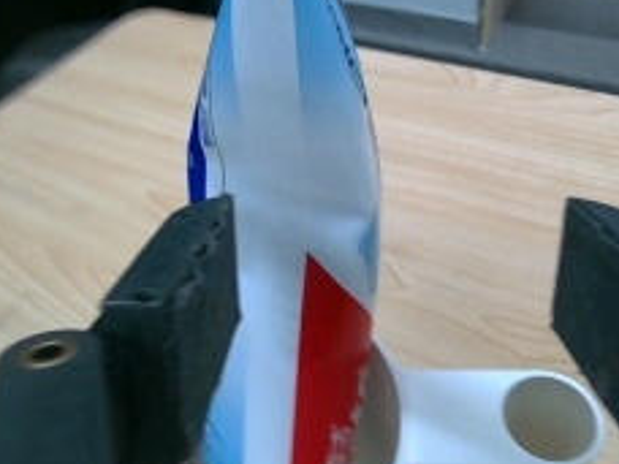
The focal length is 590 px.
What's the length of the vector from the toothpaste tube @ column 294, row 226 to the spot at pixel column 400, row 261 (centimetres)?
18.0
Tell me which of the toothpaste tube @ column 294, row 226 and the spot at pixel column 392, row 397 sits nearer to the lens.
toothpaste tube @ column 294, row 226
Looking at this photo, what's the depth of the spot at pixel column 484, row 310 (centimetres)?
26.1
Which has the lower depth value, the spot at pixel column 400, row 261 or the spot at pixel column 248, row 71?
spot at pixel column 248, row 71
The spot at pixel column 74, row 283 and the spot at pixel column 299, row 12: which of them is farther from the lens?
spot at pixel column 74, row 283
